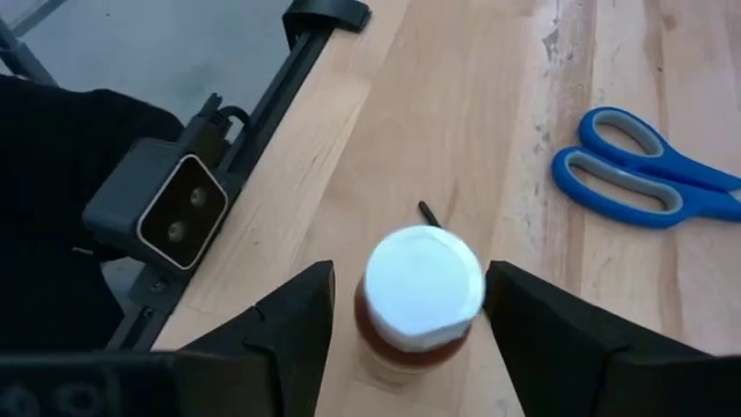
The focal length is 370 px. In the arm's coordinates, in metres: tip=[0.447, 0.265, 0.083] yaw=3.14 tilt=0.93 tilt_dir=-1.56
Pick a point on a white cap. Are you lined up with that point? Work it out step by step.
White cap: at (423, 284)
Spot straight below the gripper: (408, 273)
Offset right in the image ≈ 0.001 m
Offset up in the image ≈ -0.014 m
Image right, in the arm's axes = (cos(yaw), sin(yaw)) = (cos(3.14), sin(3.14)) = (-1.000, 0.002)
Image up, in the arm's axes = (-sin(yaw), cos(yaw)) = (-0.002, -1.000)
Move = offset right × image right + offset up × image up = 0.001 × (-1.000, 0.002) + (-0.014) × (-0.002, -1.000) = (-0.001, 0.014) m
Target = tip + move = (0.447, 0.265) + (-0.001, 0.014) = (0.446, 0.279) m
Length of the move = √((-0.001)² + 0.014²) = 0.014 m
Lined up (within 0.02 m)? 0.014 < 0.02, so yes
